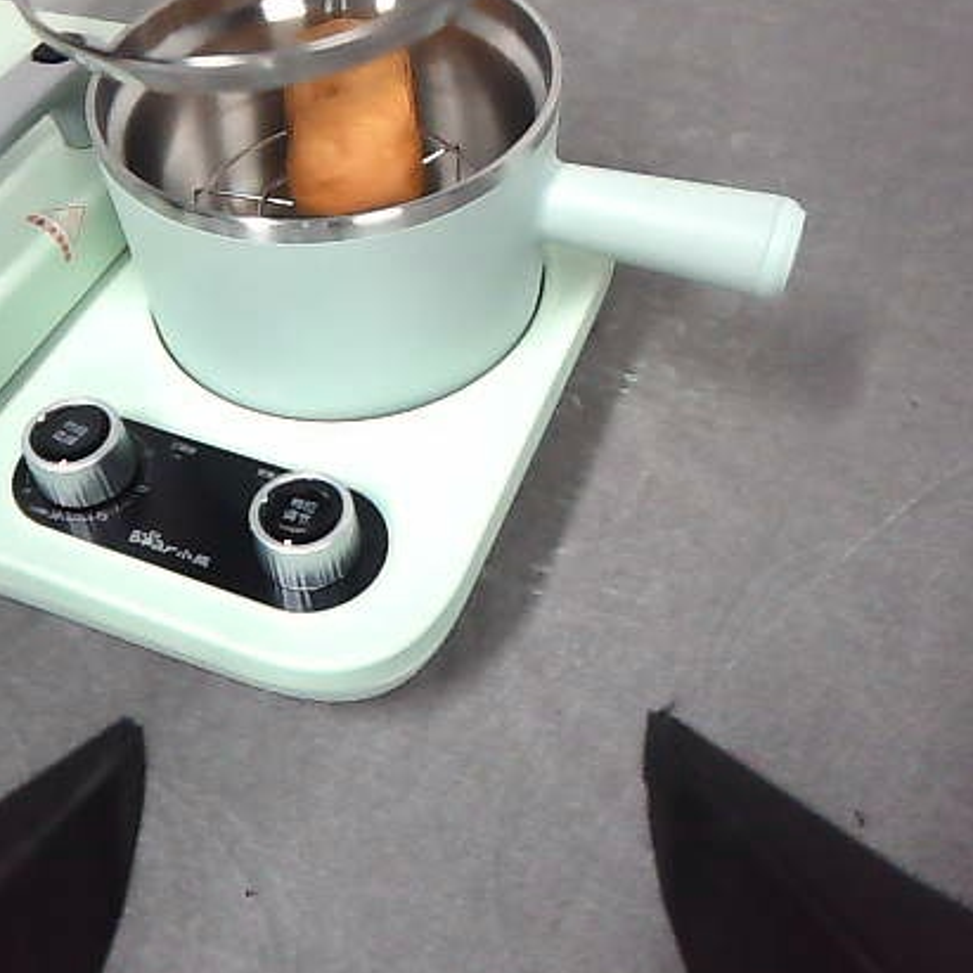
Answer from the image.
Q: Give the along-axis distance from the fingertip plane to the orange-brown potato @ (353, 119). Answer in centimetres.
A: 26.5
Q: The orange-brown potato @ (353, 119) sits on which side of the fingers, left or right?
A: left
